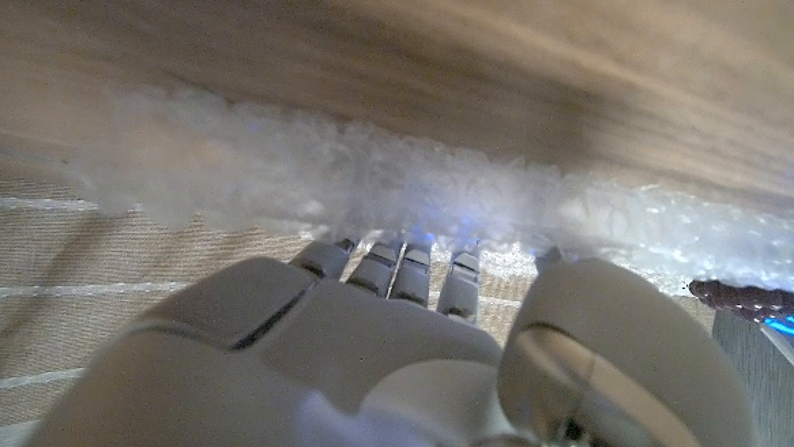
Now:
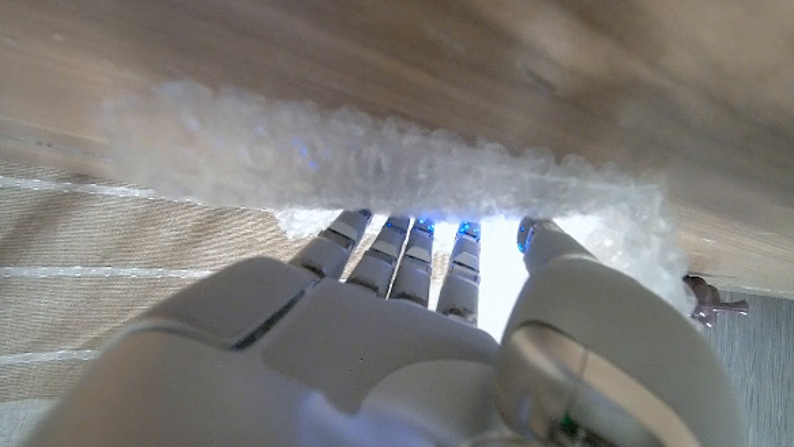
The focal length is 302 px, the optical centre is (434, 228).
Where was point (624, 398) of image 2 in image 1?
moved
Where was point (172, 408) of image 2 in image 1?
on the gripper
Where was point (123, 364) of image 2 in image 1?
on the gripper
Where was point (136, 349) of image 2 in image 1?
on the gripper
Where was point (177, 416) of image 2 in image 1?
on the gripper
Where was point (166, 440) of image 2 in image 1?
on the gripper
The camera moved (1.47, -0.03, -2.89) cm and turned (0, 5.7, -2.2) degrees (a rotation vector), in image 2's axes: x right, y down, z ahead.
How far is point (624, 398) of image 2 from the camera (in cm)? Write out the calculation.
Same point in image 1: it moved, so can't triangulate
Depth by eye ≈ 4.5 cm
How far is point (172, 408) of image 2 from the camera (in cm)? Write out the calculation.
Same point in image 1: it moves with the camera, so can't triangulate
Depth by eye ≈ 4.6 cm
